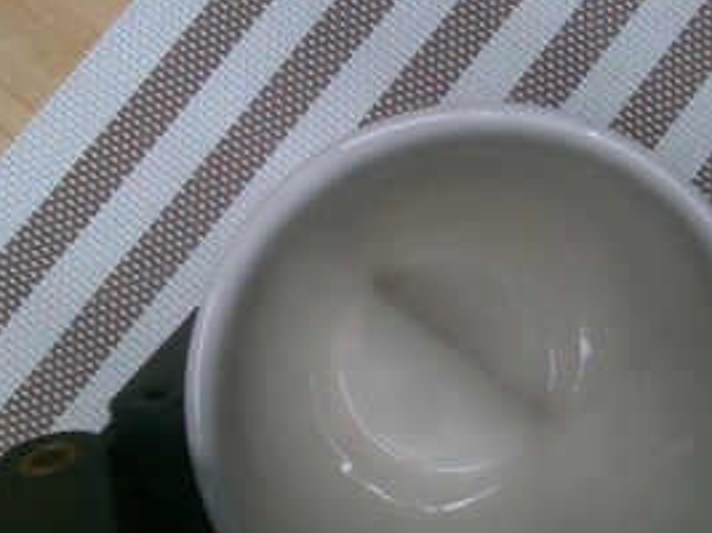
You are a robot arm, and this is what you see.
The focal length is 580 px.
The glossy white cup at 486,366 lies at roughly 9.3 centimeters from the camera.
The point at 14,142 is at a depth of 14.0 centimeters.
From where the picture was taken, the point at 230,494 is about 6.8 centimeters away.
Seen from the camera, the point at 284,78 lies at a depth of 13.7 centimeters.
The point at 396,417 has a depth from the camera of 9.4 centimeters.
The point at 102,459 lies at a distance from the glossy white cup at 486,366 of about 5.7 centimeters.
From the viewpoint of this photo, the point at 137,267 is 13.6 centimeters away.
